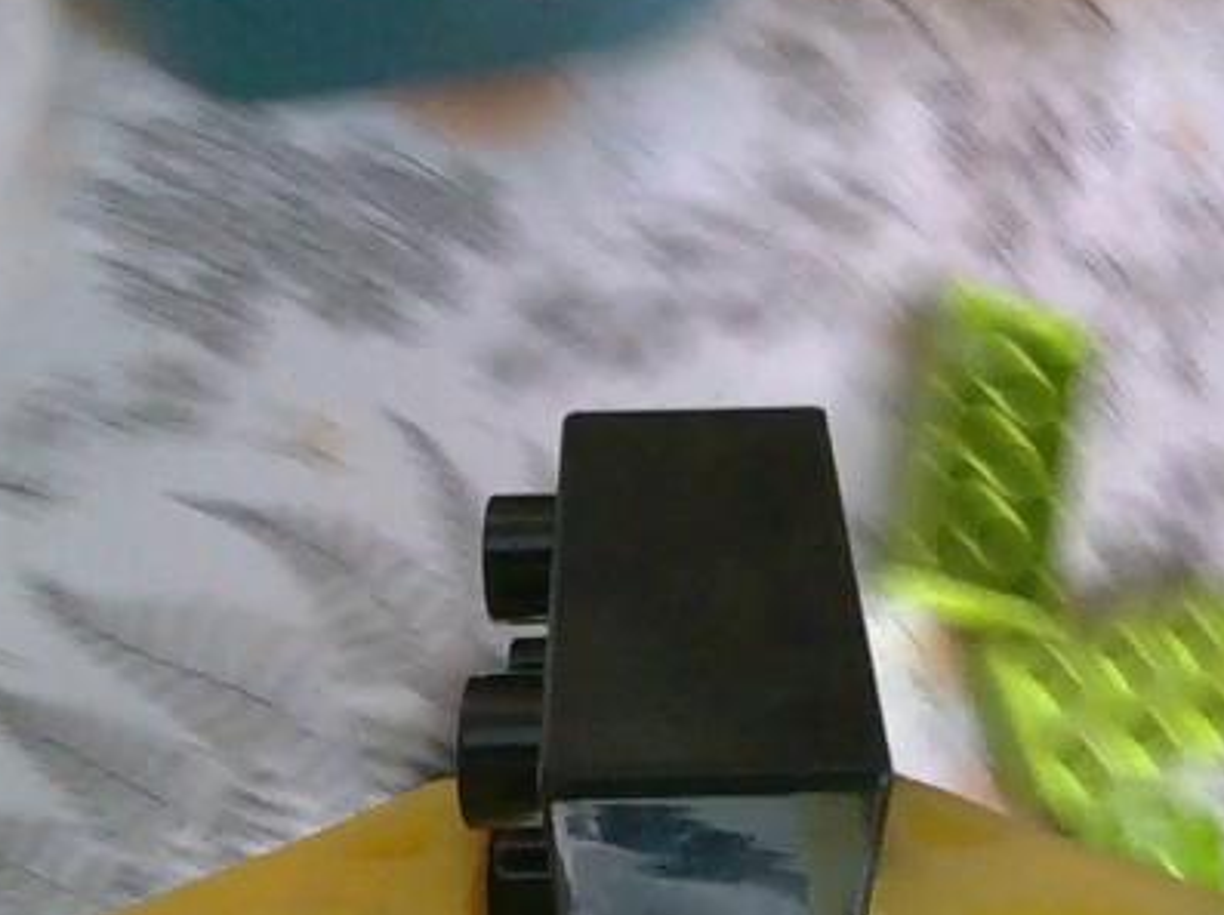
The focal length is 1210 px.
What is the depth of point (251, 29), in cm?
21.2
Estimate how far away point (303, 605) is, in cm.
22.7
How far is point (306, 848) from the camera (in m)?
0.08
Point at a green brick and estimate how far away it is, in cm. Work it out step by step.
Position in the image: (1006, 365)
Edges: (967, 624), (1013, 301)
Size in pixels = √((1013 − 967)² + (624 − 301)²) = 326 px
True size ≈ 6.8 cm
Distance from the camera = focal length × true size / size in pixels = 1210 × 6.8 / 326 = 25.2 cm
